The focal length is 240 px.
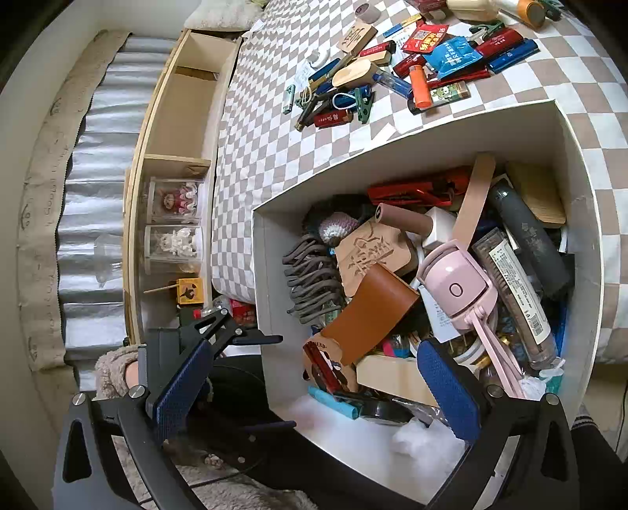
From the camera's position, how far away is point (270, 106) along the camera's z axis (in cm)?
50.4

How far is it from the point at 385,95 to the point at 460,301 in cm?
29.1

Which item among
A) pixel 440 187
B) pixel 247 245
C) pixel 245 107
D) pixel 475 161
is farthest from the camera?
pixel 245 107

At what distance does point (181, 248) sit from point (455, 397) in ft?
2.843

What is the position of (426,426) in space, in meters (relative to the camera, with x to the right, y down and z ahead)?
(0.099, 0.140, 0.169)

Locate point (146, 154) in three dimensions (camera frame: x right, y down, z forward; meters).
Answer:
(-0.552, -0.375, 0.576)

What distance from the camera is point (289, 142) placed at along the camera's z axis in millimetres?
432

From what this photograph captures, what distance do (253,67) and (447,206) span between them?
84.2 centimetres

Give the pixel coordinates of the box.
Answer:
(581, 220)

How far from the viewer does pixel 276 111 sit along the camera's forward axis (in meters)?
0.482

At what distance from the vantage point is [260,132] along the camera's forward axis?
0.525m

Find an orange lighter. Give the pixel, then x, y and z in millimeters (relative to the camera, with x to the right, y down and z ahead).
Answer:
[420, 88], at (120, -209, 202)

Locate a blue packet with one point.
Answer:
[451,55]

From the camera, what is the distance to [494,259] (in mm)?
126

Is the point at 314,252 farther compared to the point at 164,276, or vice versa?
the point at 164,276

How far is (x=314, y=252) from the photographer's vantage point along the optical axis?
0.273 metres

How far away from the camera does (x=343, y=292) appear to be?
0.253 meters

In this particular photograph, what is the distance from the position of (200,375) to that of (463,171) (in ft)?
0.696

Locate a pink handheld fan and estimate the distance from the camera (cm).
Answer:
[457, 290], 13.4 cm

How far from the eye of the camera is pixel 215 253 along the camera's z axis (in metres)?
0.696

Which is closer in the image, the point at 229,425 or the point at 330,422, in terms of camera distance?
the point at 229,425
